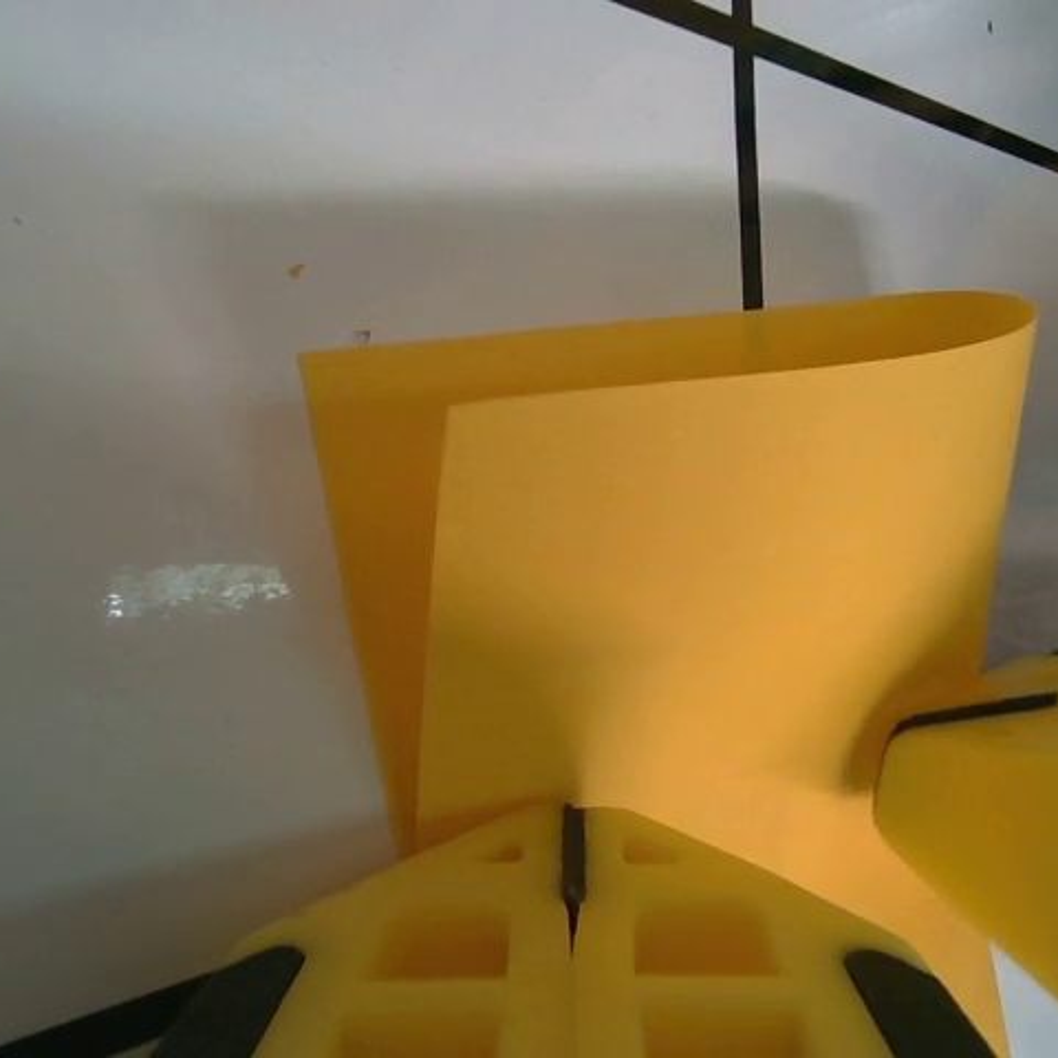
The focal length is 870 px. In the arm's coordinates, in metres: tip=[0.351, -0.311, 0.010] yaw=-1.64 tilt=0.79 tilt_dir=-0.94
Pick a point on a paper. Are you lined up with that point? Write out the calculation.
Paper: pixel (708, 574)
Going straight down, the gripper lands at: (554, 843)
Error right in the image ~ 0.011 m
Error up in the image ~ 0.030 m
Image right, in the arm's axes = (cos(yaw), sin(yaw)) = (cos(-1.64), sin(-1.64)) = (-0.069, -0.998)
Image up, in the arm's axes = (-sin(yaw), cos(yaw)) = (0.998, -0.069)
Move = error right * image right + error up * image up = 0.011 * (-0.069, -0.998) + 0.030 * (0.998, -0.069) = (0.029, -0.013) m
New position = tip + move = (0.351, -0.311) + (0.029, -0.013) = (0.380, -0.324) m
Distance to move = sqrt(0.029**2 + (-0.013)**2) = 0.032 m
Lined up (within 0.02 m)? 0.032 >= 0.02, so no
